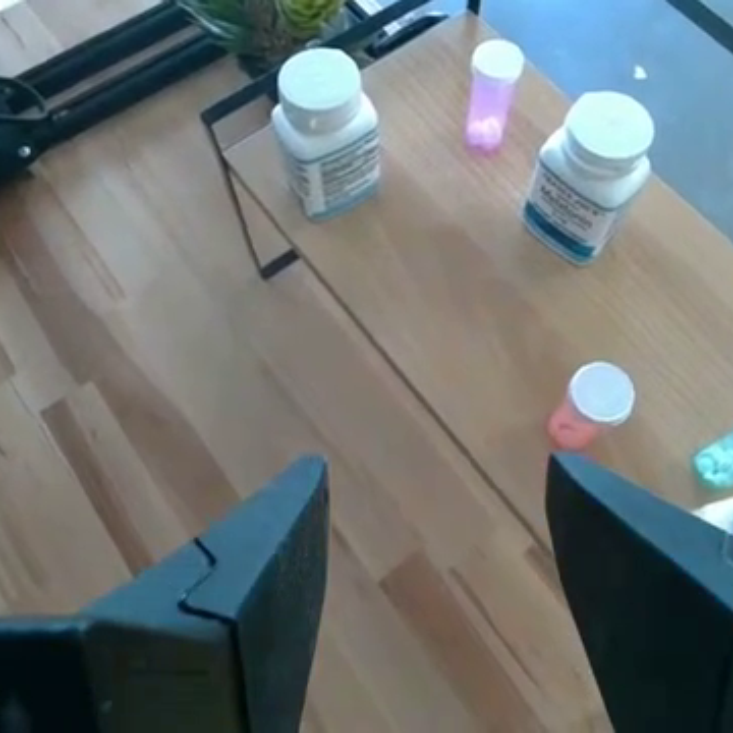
> I need to line up with the pink bottle @ (x=495, y=92). How far sideways (mm)?
Probably 49 millimetres to the right.
> how much to nudge the hand left or right for the orange-pink bottle @ (x=593, y=408)
Measure in mm.
About 76 millimetres to the right.
> How far should the fingers shift up or down, in the wrist frame, to be in line with the pink bottle @ (x=495, y=92) (mm)?
Just 70 millimetres up.
> From the fingertips, how far forward (along the gripper axis) is the orange-pink bottle @ (x=593, y=408) (mm)?
I'd say 156 millimetres.
> Measured only along the gripper's pointing direction, how far away from the fingertips is the pink bottle @ (x=495, y=92) (mm)?
The pink bottle @ (x=495, y=92): 287 millimetres.
